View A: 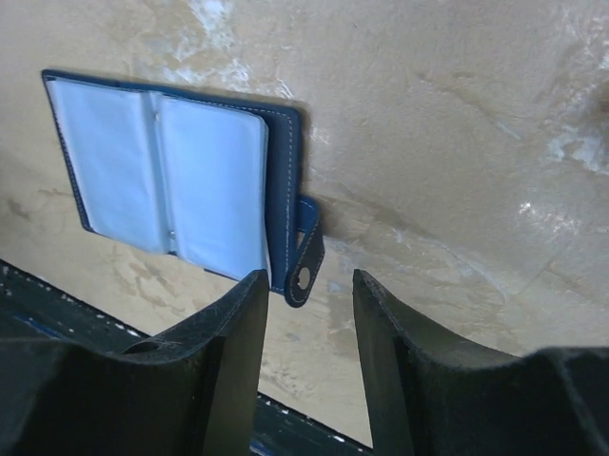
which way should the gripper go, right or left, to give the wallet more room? right
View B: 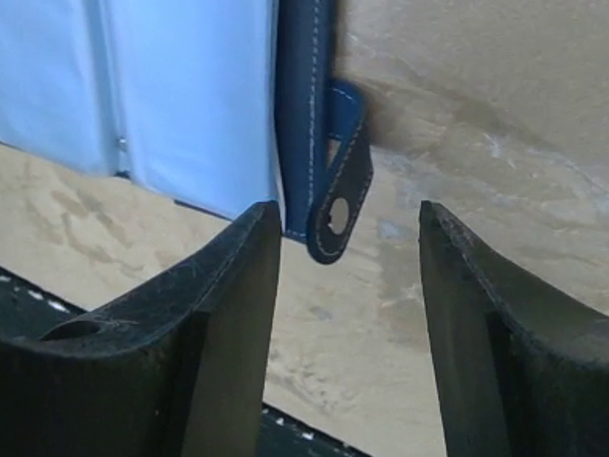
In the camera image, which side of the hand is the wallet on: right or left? left
